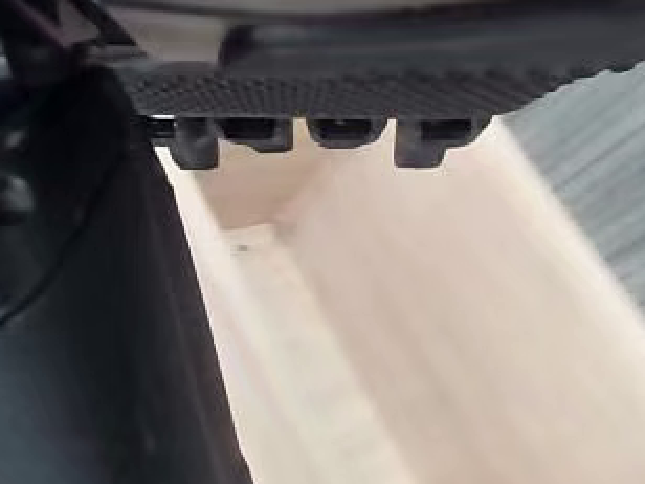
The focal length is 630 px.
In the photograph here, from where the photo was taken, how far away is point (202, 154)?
0.374 ft

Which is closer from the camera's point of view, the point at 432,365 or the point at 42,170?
the point at 42,170

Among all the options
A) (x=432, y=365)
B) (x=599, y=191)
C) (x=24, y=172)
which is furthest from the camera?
(x=599, y=191)

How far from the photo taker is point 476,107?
9.7 centimetres

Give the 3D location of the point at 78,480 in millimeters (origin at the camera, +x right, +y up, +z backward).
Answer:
(-24, -23, -58)

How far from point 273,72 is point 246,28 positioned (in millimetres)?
10

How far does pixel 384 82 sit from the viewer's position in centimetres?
8.5

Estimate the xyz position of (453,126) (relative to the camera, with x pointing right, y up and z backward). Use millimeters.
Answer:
(21, 19, -110)

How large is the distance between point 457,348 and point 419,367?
32mm

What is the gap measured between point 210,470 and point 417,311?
436 mm

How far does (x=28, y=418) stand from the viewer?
0.178ft

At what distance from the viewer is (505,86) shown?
0.296ft

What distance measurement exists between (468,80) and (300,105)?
0.073 feet

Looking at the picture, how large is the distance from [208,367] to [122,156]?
0.030 meters

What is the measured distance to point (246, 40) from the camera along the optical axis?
6.5cm

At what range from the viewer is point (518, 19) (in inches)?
2.60

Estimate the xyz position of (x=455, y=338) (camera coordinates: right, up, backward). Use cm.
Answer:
(9.9, -7.4, -49.4)

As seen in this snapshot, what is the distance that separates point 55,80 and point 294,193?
0.463 m

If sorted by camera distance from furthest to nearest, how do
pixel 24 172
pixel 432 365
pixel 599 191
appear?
pixel 599 191
pixel 432 365
pixel 24 172

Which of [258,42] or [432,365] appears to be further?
[432,365]

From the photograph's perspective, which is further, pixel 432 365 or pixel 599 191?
pixel 599 191

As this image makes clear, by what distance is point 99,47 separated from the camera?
2.57 inches

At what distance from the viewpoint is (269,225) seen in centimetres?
51.7
